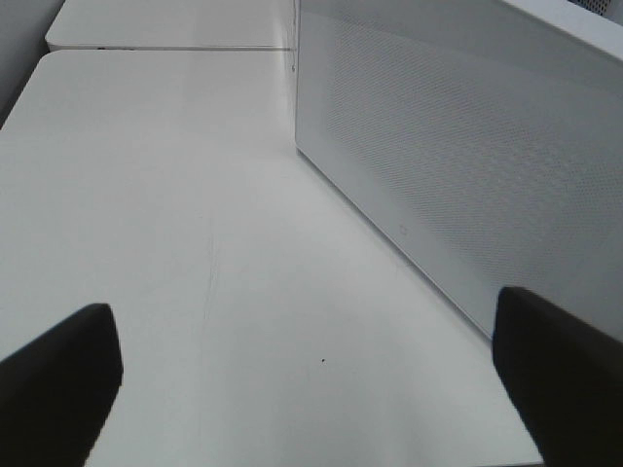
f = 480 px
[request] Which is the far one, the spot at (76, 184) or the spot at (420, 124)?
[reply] the spot at (76, 184)
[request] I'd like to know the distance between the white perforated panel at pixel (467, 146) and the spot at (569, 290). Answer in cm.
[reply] 11.0 cm
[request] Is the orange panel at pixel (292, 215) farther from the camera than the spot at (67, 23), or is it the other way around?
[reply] no orange panel visible
